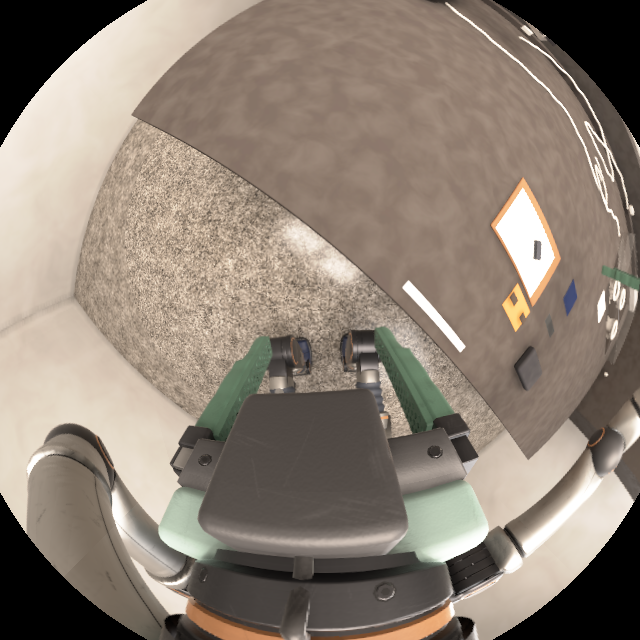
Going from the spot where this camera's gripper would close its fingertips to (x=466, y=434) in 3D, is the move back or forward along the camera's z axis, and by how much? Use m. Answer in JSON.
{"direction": "back", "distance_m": 0.108}

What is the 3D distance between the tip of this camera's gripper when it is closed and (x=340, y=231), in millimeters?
185

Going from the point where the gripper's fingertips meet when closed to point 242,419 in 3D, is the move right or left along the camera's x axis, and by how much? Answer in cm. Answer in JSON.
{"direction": "left", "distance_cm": 1.8}

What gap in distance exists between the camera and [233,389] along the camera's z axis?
0.334 feet

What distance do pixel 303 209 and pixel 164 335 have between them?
4.251ft

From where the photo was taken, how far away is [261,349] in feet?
0.476

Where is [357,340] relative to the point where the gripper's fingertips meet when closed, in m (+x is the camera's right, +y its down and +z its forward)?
(0.112, 0.046, 0.489)

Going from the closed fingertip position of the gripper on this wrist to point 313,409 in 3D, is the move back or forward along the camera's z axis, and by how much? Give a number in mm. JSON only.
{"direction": "back", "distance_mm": 125}

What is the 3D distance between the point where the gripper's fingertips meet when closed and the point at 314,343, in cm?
96.0

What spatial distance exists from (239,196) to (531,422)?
1.534 meters

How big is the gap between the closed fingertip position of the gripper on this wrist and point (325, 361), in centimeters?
101.2

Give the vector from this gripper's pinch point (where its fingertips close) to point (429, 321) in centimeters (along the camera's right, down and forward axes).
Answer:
(17.9, -1.4, 16.3)

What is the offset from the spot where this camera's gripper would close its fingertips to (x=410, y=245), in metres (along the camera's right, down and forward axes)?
(0.131, -0.126, 0.123)

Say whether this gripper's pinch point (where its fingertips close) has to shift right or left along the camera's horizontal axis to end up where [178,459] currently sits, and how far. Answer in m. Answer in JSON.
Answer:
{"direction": "left", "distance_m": 0.053}

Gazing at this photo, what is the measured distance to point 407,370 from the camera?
0.104 metres

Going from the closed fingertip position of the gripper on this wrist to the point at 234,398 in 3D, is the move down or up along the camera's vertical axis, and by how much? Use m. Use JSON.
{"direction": "down", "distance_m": 0.021}

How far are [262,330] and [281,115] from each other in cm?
97.9

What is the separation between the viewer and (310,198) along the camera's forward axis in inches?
10.67

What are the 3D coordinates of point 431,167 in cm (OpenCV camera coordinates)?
(16.9, -23.1, 24.5)

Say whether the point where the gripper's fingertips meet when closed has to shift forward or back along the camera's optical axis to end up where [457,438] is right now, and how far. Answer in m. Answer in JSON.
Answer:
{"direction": "back", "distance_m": 0.108}
